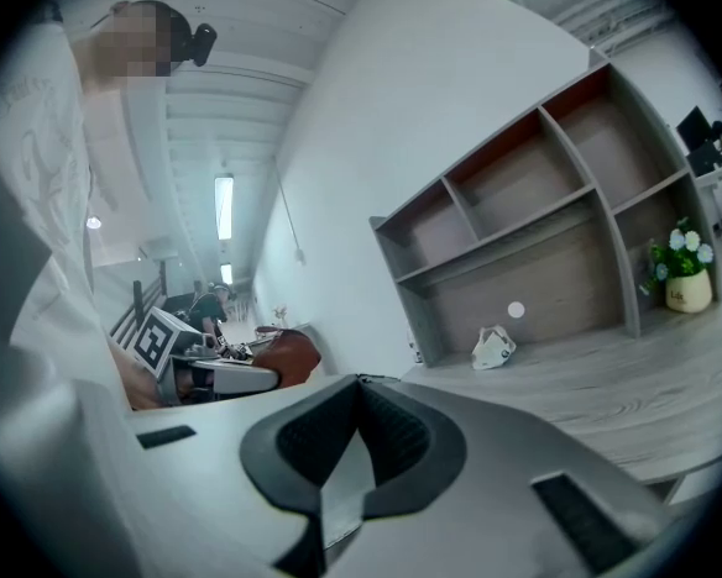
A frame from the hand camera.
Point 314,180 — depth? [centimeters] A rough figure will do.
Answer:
121 cm
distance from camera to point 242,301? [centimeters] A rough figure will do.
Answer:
397 cm
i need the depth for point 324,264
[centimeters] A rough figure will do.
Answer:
133 cm
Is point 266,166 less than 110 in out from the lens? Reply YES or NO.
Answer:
YES
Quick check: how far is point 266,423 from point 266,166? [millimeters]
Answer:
2584 mm
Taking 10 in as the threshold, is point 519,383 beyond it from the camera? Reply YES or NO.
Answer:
YES
